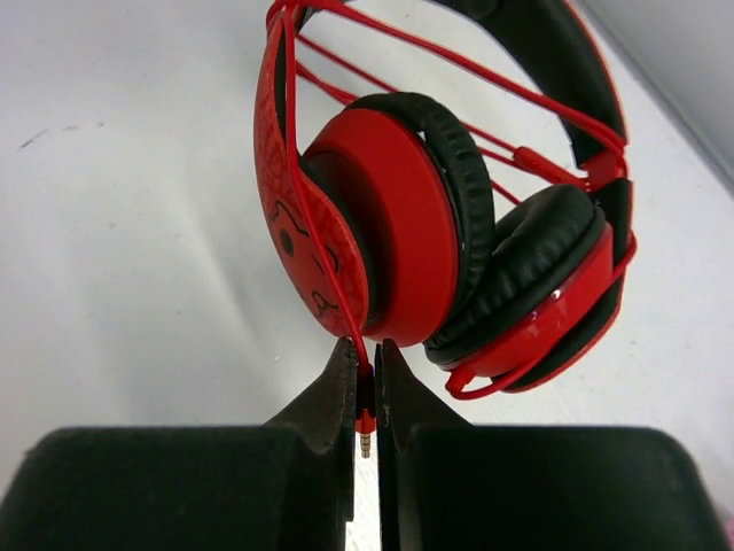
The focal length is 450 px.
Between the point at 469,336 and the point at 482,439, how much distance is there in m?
0.143

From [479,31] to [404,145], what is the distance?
1.346 feet

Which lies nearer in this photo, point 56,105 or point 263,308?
point 263,308

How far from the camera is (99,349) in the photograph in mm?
306

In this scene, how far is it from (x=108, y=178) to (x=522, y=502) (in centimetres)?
39.6

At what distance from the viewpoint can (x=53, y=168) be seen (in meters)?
0.343

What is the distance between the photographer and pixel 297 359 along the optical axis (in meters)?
0.329

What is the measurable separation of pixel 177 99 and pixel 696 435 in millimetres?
521

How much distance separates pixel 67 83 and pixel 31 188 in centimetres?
10.0

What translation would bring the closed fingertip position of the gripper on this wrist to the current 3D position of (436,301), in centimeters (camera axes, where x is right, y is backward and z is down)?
(2.5, -1.3, -1.5)

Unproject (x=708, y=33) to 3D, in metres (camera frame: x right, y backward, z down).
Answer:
(0.369, -0.492, -0.269)

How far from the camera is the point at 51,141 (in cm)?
35.0

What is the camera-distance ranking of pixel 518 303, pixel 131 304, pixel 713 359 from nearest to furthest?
pixel 518 303 < pixel 131 304 < pixel 713 359

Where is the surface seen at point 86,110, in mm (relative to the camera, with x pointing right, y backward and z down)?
(-234, -365, -137)

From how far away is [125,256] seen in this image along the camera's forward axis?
1.086 ft

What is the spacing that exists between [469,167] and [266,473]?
137 mm

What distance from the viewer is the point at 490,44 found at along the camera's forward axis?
0.479 metres

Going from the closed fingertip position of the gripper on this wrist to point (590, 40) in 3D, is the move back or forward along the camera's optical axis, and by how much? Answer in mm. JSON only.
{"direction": "forward", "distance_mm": 59}

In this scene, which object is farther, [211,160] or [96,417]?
[211,160]

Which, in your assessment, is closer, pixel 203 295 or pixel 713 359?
pixel 203 295

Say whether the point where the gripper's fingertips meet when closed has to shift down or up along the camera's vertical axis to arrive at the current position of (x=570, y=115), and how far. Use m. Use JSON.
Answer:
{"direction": "up", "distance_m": 0.100}

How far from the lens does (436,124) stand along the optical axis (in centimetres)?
15.2

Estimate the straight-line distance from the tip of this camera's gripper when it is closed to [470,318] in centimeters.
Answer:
4.6

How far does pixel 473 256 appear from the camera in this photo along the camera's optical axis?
0.157m

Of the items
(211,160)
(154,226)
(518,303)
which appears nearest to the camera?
(518,303)

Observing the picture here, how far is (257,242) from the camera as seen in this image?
354mm

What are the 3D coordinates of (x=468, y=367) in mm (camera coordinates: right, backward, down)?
(38, -178, 35)
